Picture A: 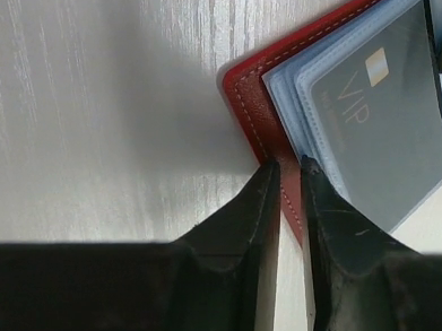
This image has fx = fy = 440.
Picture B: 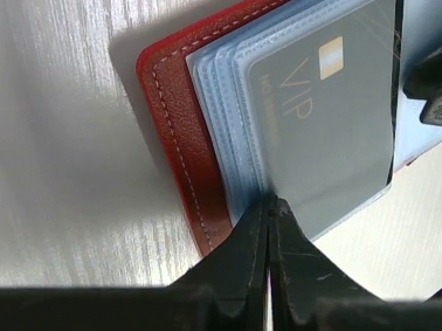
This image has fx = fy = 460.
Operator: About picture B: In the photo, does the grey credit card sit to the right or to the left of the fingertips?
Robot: right
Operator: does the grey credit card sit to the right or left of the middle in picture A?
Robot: right
